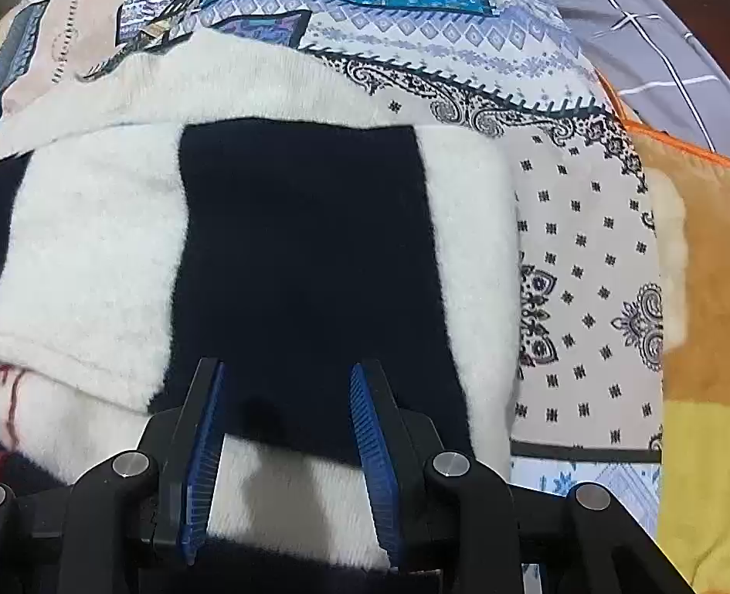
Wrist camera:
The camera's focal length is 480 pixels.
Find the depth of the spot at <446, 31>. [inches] 12.7 in, roughly.
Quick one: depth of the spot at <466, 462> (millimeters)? Estimated at 82 mm.
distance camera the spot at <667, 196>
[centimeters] The depth is 24.7 cm.
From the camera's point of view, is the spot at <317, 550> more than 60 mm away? yes
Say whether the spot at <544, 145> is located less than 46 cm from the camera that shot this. yes
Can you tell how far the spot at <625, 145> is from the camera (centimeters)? Approximately 26.3 cm.
